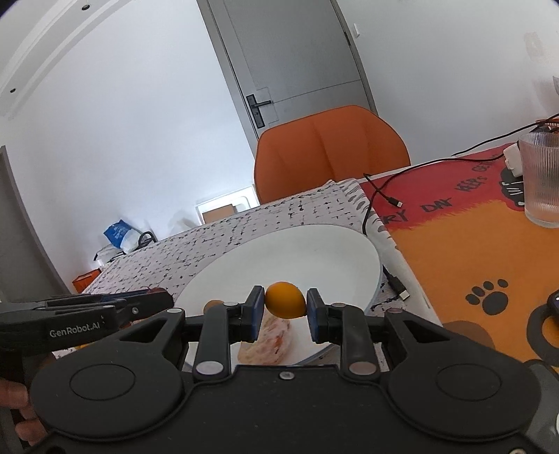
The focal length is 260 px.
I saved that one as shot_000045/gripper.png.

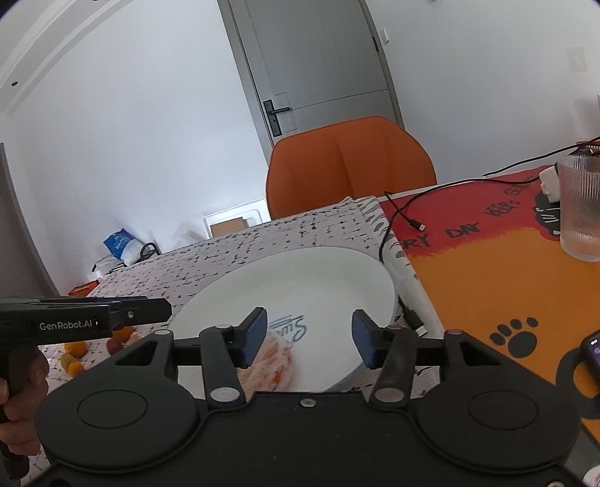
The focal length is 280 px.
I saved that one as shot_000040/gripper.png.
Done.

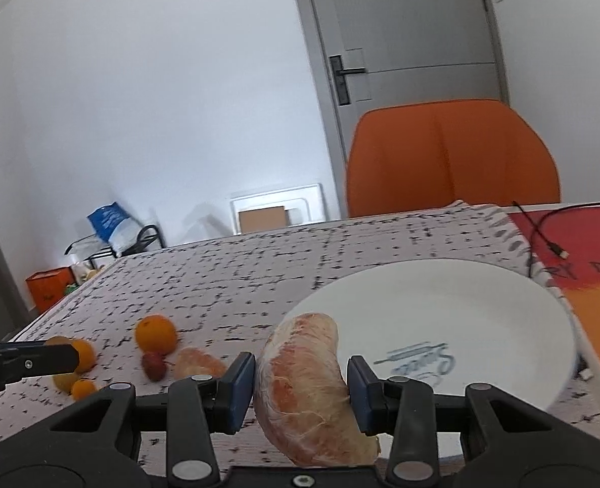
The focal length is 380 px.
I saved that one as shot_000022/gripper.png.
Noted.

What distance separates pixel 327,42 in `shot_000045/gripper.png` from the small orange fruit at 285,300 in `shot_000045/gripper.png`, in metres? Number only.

1.79

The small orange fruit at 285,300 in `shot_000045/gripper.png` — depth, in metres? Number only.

0.12

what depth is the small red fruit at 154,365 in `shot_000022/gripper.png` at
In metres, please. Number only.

0.29

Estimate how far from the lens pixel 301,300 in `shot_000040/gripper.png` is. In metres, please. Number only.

0.27

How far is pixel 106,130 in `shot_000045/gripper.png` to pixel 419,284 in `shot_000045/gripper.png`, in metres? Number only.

2.23

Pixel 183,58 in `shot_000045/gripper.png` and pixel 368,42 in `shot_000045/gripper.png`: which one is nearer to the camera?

pixel 368,42 in `shot_000045/gripper.png`

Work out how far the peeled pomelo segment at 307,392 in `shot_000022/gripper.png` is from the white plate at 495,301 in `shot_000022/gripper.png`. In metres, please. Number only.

0.21

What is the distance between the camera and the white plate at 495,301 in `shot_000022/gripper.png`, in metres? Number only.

0.26

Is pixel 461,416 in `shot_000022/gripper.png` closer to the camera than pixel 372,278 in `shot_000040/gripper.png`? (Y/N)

Y

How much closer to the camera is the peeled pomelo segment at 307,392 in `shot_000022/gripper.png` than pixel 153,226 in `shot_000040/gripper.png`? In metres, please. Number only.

1.74

